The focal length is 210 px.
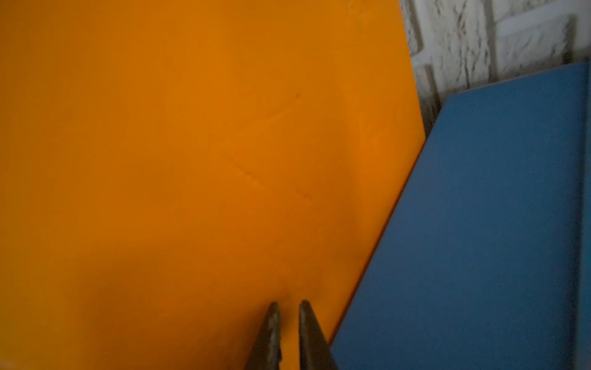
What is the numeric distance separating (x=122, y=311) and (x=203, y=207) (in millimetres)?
36

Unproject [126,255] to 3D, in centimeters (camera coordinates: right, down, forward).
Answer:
(-4.8, 1.8, 6.1)

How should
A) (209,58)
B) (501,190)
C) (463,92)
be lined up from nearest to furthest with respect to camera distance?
(209,58)
(501,190)
(463,92)

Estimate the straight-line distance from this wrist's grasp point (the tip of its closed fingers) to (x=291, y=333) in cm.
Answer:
1.6

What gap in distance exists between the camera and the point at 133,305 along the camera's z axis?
6.2cm

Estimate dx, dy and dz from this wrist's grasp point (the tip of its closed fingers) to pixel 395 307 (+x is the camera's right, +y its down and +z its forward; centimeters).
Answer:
(5.4, 0.8, 1.3)

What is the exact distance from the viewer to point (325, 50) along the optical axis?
0.354 ft

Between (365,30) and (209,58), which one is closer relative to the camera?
(209,58)

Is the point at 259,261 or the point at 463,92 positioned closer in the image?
the point at 259,261

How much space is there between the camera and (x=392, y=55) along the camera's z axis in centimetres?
14.9

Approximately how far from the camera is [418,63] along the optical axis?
0.215 m

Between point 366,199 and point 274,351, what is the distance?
99 millimetres

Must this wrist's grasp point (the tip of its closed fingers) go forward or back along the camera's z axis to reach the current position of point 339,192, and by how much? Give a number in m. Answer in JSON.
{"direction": "forward", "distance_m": 0.025}

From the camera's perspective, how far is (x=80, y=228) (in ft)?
0.178

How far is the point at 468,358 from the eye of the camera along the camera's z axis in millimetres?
81

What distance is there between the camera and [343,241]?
4.85 inches

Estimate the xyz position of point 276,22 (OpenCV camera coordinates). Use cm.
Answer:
(-0.6, -6.7, 8.8)

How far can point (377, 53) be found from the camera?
138 mm

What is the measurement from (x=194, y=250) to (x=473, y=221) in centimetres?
14.4

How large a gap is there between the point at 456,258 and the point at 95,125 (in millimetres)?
157

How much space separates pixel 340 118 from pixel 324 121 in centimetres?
1.4

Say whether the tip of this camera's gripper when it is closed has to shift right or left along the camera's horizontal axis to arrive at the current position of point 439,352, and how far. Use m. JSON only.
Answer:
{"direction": "right", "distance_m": 0.063}

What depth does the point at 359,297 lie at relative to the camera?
12.4 centimetres

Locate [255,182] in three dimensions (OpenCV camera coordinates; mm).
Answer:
(-15, -3, 86)

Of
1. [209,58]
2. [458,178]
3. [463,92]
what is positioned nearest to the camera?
[209,58]

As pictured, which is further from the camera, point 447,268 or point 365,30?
point 365,30

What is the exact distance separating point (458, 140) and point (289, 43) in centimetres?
15.4
